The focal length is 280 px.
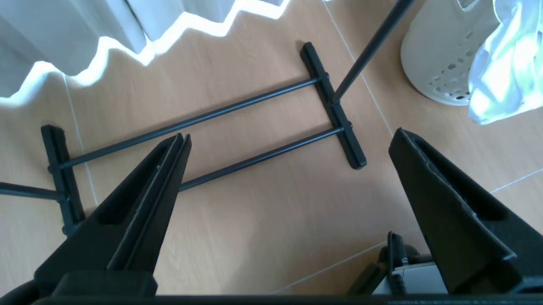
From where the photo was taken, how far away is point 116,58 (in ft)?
2.66

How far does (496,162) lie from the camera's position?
0.81 m

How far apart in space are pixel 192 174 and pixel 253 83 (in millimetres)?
318

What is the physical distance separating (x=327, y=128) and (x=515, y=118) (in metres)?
0.60

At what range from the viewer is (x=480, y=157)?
814 mm

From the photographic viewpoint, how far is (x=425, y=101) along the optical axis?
84.1 cm

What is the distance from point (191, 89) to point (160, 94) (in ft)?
0.29

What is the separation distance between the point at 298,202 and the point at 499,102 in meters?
0.49

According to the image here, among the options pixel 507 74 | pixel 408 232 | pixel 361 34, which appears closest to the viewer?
pixel 507 74

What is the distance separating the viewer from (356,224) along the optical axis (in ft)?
2.44

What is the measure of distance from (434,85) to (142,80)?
0.84m

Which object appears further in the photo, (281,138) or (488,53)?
(281,138)

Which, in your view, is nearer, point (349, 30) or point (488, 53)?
point (488, 53)

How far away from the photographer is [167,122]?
2.544 feet

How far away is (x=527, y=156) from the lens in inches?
32.48

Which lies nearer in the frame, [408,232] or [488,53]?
[488,53]

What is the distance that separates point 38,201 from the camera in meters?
0.71

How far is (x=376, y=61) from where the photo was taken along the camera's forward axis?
0.86 metres

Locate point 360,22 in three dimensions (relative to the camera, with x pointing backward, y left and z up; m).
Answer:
(-0.895, -0.294, 0.428)

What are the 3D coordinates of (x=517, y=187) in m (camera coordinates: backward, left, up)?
(-0.799, -0.724, -0.100)

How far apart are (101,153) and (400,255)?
0.74 metres

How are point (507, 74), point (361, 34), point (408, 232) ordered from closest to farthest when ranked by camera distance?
point (507, 74), point (408, 232), point (361, 34)

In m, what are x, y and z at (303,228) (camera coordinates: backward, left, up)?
(-0.732, -0.089, -0.199)
